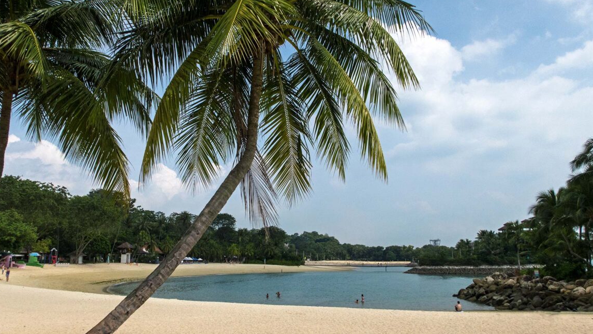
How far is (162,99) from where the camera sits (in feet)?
14.9

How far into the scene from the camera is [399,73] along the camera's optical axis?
5042 mm

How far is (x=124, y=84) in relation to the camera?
486 cm

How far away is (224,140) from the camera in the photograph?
611 cm

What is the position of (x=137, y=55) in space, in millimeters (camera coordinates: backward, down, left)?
(-4886, -1327, 1898)

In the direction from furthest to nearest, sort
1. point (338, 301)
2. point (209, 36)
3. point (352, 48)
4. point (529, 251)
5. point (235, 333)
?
1. point (529, 251)
2. point (338, 301)
3. point (235, 333)
4. point (352, 48)
5. point (209, 36)

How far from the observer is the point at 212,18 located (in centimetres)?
526

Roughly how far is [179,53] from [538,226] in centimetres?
3816

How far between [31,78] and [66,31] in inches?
31.3

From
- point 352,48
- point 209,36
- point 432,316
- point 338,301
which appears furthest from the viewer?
point 338,301

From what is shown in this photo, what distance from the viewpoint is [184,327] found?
1026cm

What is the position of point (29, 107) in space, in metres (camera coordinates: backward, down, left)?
(-5.94, -0.86, 3.90)

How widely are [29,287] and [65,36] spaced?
2093 cm

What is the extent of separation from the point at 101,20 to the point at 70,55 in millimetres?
710

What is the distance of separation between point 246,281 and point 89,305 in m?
34.5

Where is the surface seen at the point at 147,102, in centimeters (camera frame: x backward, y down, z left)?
(-606, -96, 220)

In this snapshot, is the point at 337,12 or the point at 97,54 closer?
the point at 337,12

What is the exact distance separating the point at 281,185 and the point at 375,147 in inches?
62.1

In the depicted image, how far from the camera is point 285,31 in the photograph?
17.6ft

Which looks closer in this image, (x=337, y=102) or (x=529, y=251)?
(x=337, y=102)

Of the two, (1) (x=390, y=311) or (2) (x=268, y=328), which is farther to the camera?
(1) (x=390, y=311)

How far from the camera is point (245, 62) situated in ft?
19.3

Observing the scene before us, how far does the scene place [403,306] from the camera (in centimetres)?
2525
